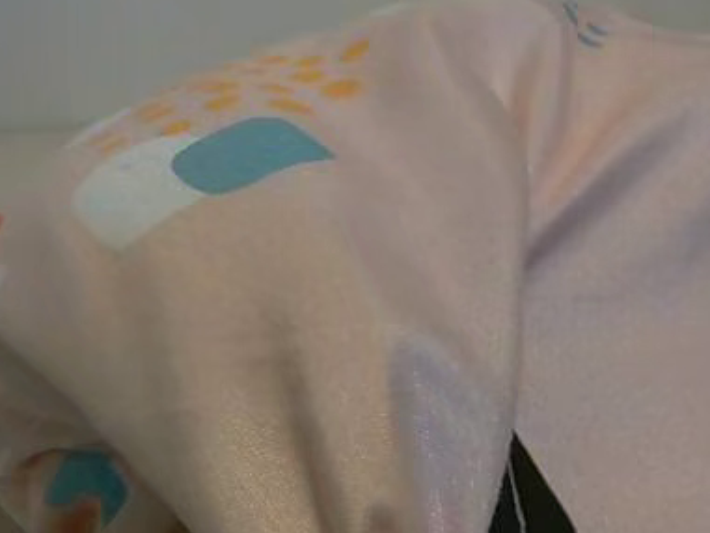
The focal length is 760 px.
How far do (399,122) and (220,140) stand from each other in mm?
31

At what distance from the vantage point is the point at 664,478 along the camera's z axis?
107 mm

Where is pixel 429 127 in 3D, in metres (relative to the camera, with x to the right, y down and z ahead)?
(0.013, -0.024, 0.131)

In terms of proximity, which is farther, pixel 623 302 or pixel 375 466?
pixel 623 302

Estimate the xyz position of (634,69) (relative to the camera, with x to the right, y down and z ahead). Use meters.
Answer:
(0.056, -0.039, 0.153)

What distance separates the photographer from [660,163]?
0.451 feet

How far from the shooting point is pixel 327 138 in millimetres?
125

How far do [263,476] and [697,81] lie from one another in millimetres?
121

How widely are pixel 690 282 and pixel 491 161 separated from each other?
4.3 centimetres

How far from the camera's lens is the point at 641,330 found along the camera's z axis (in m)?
0.126

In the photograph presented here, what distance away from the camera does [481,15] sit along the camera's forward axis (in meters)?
0.166

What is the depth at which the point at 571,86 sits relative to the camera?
0.146 metres

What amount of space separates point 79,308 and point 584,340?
0.253 ft

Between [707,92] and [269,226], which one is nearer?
[269,226]

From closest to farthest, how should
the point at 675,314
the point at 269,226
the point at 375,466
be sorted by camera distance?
the point at 375,466, the point at 269,226, the point at 675,314

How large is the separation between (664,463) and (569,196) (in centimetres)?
4.6

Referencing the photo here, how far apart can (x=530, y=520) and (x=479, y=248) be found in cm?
4.1

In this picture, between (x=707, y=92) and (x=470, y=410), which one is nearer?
(x=470, y=410)

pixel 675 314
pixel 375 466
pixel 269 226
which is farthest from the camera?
pixel 675 314

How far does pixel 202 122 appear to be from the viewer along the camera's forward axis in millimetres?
140

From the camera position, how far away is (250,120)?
0.135 meters

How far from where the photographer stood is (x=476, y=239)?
4.12 inches

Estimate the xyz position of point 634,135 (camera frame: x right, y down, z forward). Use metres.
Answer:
(0.050, -0.023, 0.137)
